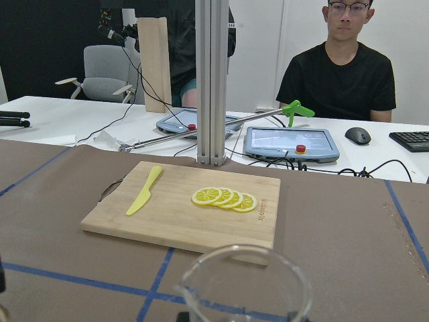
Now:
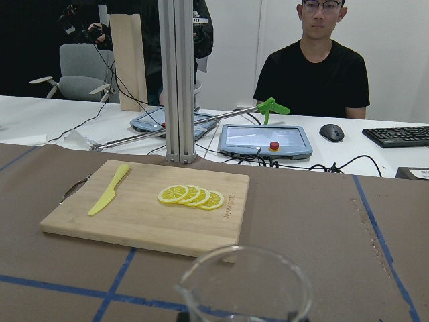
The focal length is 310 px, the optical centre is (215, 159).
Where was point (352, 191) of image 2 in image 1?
[385, 196]
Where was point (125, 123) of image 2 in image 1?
[151, 124]
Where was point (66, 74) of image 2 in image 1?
[89, 75]
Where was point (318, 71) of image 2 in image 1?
[343, 74]
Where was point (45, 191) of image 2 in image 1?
[82, 191]
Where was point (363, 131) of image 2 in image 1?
[390, 134]
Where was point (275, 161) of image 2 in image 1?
[303, 164]
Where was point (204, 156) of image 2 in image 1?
[231, 158]
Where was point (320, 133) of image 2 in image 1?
[346, 136]
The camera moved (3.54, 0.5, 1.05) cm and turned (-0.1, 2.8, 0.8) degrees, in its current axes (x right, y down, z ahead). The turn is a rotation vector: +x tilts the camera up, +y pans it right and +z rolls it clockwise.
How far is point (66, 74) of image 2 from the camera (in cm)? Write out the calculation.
In image 1: (89, 75)
Lens distortion: small
With the camera's turn undone = (89, 75) rotated by (0.1, -2.8, -0.8) degrees = (70, 75)
Shift in x = 70 - 66 = 4 px, too small to triangulate
Estimated depth ~ 247.8 cm
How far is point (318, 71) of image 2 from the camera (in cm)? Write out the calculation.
In image 1: (343, 74)
Lens distortion: small
With the camera's turn undone = (343, 74) rotated by (0.1, -2.8, -0.8) degrees = (324, 73)
Shift in x = 324 - 318 = 6 px, too small to triangulate
Estimated depth ~ 138.4 cm
